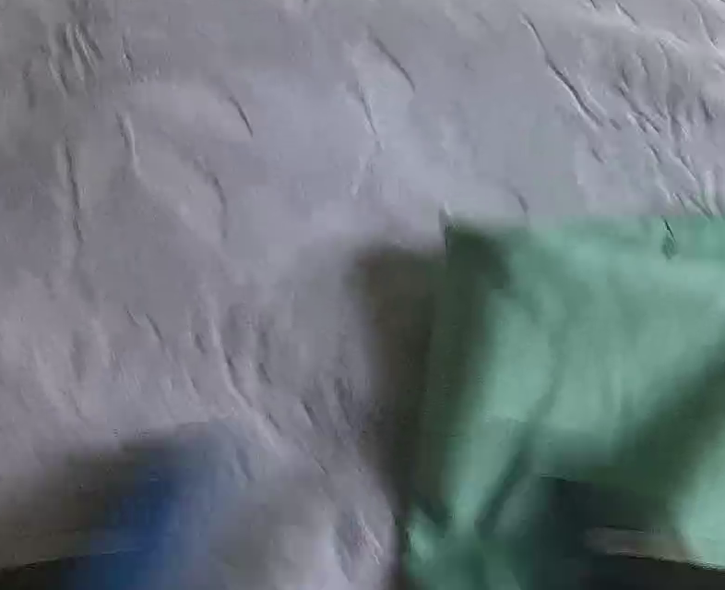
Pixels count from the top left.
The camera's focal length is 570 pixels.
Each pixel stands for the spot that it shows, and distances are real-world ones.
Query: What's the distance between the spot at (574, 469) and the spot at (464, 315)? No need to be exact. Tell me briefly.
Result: Looks like 2 inches.
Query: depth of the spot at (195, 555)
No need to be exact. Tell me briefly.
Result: I'd estimate 5 inches.
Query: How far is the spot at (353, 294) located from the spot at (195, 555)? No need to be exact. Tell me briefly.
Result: Looks like 3 inches.
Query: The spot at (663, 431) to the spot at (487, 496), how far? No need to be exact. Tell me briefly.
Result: Straight line: 2 inches.
